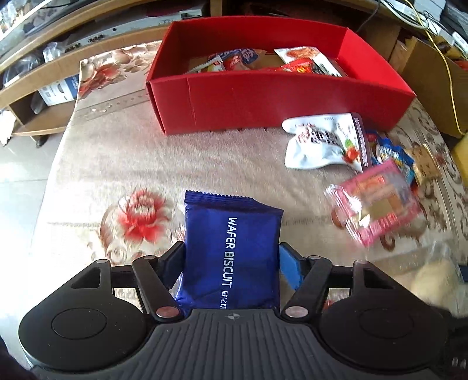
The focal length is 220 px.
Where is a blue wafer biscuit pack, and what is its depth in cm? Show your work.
Position in the image: (231, 267)
Edges: (185, 252), (278, 261)
Apparent span = sqrt((278 - 185)^2 + (261 - 252)^2) = 93 px
Actual span: about 6.0 cm
Depth = focal length * actual span / apparent span = 220 * 6.0 / 93 = 14.2 cm
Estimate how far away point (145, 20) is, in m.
0.275
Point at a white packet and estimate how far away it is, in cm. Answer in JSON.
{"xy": [324, 140], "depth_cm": 18.8}
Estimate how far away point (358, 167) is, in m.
0.184
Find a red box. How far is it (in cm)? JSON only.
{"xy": [199, 102], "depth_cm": 17.6}
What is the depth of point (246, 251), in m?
0.137
